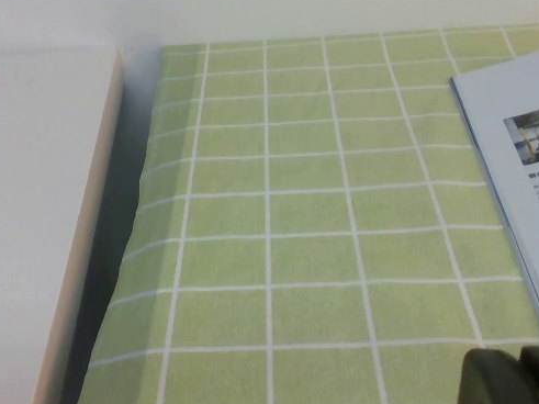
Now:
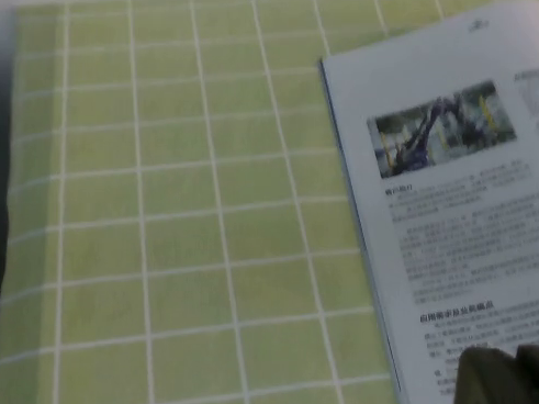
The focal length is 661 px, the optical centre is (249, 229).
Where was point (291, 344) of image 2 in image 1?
[425, 301]
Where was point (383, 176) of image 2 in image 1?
[525, 162]
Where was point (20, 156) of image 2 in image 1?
[154, 147]
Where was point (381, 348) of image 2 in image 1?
[532, 311]
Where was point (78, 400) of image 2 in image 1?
[193, 335]
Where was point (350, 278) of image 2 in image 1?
[492, 248]
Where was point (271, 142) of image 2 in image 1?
[401, 138]
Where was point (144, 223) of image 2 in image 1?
[269, 196]
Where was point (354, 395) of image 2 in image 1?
hidden
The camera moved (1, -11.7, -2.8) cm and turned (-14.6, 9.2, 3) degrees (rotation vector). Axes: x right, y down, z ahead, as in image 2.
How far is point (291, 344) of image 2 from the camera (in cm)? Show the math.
Match in image 1: (425, 301)
Lens distortion: small
Without the rotation = (425, 301) rotated by (14.6, -9.2, -3) degrees = (314, 125)
Parallax in y = 125 - 344 = -219 px
Pixels from centre = 125 - 229 = -104 px
Depth = (focal length * move down - pixels from centre * move ahead) / parallax = (661 * (-11.7) - (-104) * (-2.8)) / (-219) = (-7733.7 - 291.2) / (-219) = -8024.9 / (-219) = 36.6 cm
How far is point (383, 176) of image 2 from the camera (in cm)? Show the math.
Match in image 1: (525, 162)
Lens distortion: small
Without the rotation = (525, 162) rotated by (14.6, -9.2, -3) degrees = (411, -21)
Parallax in y = -21 - 176 = -197 px
Pixels from centre = -21 - 229 = -250 px
Depth = (focal length * move down - pixels from centre * move ahead) / parallax = (661 * (-11.7) - (-250) * (-2.8)) / (-197) = (-7733.7 - 700) / (-197) = -8433.7 / (-197) = 42.8 cm
